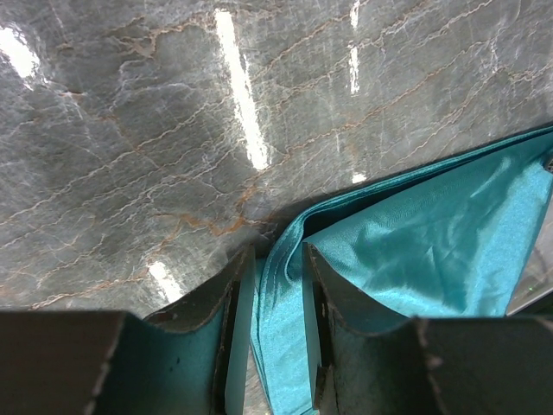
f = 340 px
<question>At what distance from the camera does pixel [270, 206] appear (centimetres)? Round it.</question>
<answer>Looks like 16 centimetres.</answer>
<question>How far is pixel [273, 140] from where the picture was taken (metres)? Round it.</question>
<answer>Around 0.14 metres.</answer>
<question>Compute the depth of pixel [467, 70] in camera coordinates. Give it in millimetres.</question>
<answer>Around 165 millimetres.</answer>
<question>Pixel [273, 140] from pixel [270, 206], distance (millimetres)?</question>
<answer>Approximately 34 millimetres.</answer>
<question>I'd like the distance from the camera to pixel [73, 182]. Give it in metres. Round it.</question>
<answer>0.12 metres or so.</answer>
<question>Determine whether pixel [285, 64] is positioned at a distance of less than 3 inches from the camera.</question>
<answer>nope</answer>
